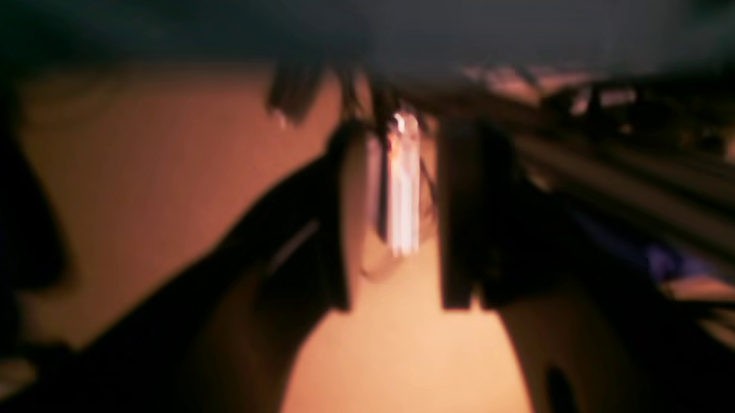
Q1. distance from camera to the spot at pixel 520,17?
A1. 14.0 centimetres

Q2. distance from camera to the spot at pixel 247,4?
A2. 12.3 centimetres

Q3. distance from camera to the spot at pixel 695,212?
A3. 26.9 centimetres

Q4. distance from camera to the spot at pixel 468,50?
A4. 14.1 centimetres

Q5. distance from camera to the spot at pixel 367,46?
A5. 13.4 centimetres

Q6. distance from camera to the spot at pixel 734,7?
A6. 15.5 centimetres

